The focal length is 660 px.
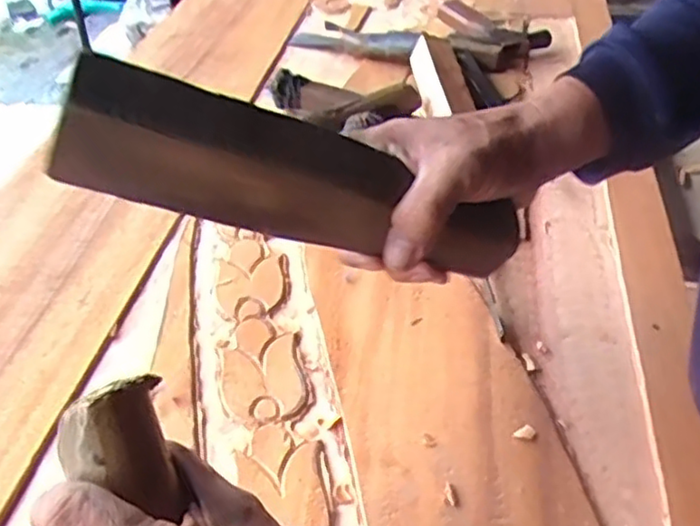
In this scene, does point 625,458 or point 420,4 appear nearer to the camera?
point 625,458

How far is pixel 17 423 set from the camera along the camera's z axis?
414 millimetres

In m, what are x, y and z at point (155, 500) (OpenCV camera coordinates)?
(-0.077, 0.094, 0.262)

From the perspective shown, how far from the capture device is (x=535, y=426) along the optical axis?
1.327 feet

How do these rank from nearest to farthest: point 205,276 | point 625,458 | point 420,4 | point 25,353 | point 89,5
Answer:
point 625,458, point 25,353, point 205,276, point 420,4, point 89,5

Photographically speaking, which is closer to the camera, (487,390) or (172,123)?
(172,123)

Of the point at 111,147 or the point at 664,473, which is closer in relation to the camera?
the point at 111,147

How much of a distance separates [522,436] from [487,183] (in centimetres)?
15.5

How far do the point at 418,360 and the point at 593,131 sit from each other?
182mm

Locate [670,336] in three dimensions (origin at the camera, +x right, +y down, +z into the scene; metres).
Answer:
(0.218, 0.049, 0.450)

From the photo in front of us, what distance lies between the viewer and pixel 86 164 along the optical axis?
12.15 inches

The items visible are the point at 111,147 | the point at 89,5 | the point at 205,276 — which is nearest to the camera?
the point at 111,147

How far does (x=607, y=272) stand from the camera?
0.511 metres

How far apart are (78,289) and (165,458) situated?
27.4cm

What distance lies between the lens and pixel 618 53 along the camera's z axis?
40.7 centimetres

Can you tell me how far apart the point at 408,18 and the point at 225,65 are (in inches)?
9.97

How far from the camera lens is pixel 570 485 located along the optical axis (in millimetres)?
375

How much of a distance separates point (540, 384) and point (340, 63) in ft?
1.652

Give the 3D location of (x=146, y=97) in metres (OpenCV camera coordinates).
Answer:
(-0.095, -0.077, 0.309)

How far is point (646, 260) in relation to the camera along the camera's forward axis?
1.668 feet

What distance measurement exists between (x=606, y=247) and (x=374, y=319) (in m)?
0.201

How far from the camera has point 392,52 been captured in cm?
76.3

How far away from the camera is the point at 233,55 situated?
2.640 feet
